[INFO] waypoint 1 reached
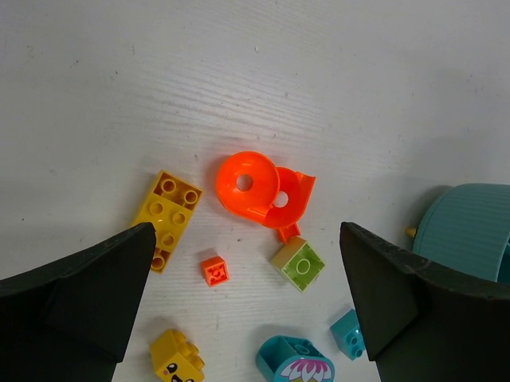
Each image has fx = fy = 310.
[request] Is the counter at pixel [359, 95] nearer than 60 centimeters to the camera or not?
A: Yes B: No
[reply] A
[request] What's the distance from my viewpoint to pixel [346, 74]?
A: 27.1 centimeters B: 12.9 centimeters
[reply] A
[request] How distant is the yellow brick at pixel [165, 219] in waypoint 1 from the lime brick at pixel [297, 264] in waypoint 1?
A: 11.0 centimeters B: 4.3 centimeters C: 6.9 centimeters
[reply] A
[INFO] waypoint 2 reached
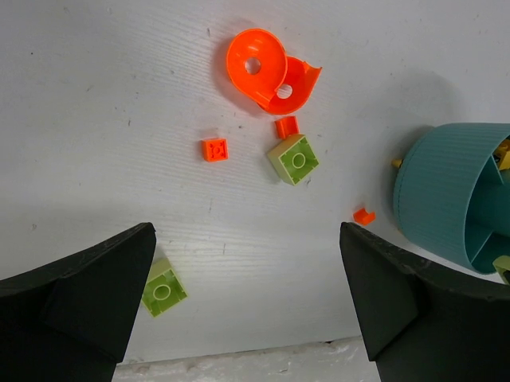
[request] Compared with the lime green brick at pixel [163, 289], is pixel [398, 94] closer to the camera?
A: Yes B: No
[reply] B
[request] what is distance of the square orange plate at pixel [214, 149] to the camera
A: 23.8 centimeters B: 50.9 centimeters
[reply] A
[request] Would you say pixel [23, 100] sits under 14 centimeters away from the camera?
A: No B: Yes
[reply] A
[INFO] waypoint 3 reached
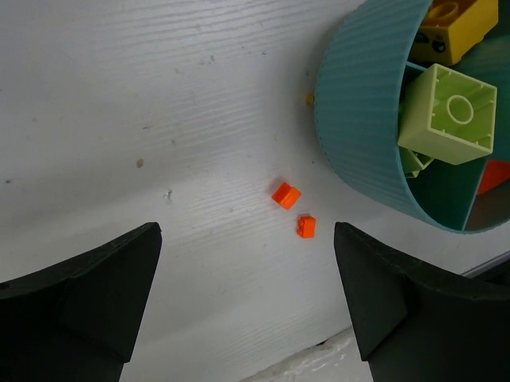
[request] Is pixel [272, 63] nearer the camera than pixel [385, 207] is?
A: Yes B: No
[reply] A
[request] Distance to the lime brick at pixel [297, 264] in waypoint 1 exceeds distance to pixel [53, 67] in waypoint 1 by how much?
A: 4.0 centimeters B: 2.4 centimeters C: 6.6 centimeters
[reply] C
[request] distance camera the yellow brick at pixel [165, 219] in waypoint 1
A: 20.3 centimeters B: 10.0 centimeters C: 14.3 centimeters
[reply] A
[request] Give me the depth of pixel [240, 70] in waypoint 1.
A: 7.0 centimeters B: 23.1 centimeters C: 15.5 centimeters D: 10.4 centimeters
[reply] B
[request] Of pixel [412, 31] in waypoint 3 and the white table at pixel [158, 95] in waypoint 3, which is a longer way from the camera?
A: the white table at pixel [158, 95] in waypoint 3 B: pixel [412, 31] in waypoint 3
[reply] A
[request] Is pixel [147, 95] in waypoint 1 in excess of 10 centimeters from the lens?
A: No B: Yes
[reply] B
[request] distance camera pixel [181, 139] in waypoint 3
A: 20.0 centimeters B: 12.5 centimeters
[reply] A
